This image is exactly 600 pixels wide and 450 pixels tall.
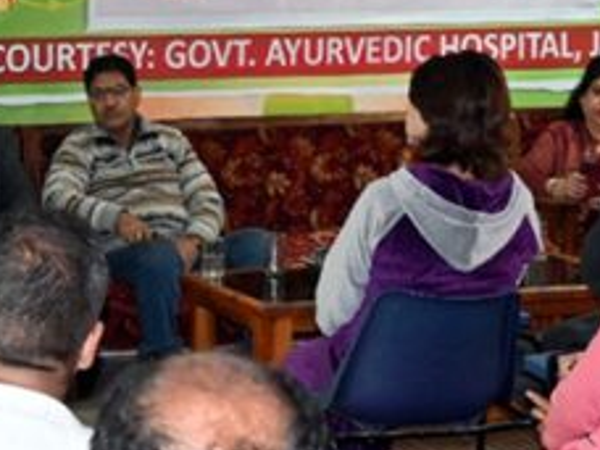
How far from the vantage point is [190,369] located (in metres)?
1.85

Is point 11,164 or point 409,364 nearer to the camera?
point 409,364

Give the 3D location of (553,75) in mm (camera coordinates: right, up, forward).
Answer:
(928, 549, 8775)

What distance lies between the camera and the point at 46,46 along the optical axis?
319 inches

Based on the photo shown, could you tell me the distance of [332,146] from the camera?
8.35m

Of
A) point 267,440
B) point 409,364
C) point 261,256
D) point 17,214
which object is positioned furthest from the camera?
point 261,256

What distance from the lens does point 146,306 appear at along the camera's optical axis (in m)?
7.34

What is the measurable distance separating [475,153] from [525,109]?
3500mm

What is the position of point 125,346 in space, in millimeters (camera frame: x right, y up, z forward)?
(-599, -414, 8124)

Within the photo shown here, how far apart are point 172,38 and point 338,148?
2.29 ft

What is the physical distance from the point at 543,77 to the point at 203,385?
7036 millimetres

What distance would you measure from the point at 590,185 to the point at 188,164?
1283mm

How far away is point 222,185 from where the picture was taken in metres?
8.16

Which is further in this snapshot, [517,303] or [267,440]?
[517,303]

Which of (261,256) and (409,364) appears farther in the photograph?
(261,256)

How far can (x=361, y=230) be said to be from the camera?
5220mm

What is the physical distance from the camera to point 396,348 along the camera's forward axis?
16.9 feet

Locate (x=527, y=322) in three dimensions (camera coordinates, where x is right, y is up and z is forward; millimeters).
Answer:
(601, -258, 6328)

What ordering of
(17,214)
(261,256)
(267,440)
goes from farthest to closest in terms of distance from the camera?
(261,256) → (17,214) → (267,440)

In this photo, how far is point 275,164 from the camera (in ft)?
27.0

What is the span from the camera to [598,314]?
6.20 meters

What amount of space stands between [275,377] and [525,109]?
6.89m

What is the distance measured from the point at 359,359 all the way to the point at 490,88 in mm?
654
